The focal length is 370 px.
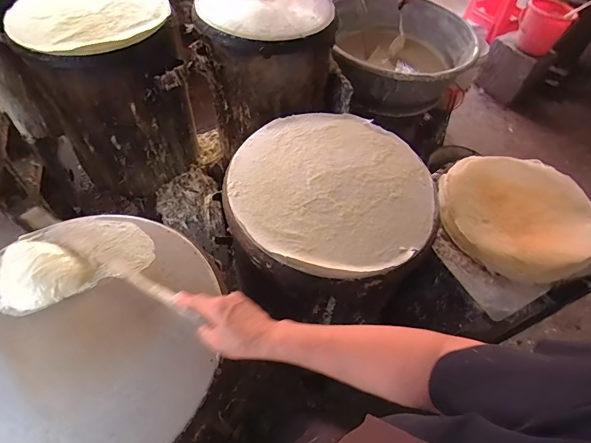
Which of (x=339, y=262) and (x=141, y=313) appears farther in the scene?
(x=339, y=262)

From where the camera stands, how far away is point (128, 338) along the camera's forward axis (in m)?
0.489

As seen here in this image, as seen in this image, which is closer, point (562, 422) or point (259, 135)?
point (562, 422)

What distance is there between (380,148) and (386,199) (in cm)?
13.1

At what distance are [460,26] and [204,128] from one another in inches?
55.97

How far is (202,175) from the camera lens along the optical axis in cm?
126.8

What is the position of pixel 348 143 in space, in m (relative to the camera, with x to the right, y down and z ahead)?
(0.106, -0.154, 0.726)

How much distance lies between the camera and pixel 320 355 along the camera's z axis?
422 millimetres

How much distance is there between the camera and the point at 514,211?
34.52 inches

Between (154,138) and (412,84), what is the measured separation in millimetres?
817

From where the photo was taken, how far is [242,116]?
111.3 centimetres

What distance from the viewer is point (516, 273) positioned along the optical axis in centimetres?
80.5

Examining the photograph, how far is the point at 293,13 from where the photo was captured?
99.2 cm

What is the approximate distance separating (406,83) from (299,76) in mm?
382

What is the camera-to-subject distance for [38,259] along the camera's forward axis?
53.5cm

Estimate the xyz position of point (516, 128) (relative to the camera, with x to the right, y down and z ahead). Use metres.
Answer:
(1.241, -0.521, 2.044)

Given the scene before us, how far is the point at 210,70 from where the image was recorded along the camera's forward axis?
104.2 centimetres

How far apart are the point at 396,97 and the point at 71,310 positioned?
1130 mm

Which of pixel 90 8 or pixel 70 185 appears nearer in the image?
pixel 90 8

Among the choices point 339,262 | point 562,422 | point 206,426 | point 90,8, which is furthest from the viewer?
point 90,8

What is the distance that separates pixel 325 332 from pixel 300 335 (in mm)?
30

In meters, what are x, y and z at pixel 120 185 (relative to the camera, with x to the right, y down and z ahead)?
(-0.549, -0.112, 1.181)

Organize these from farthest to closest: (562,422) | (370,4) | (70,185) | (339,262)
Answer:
(70,185)
(370,4)
(339,262)
(562,422)
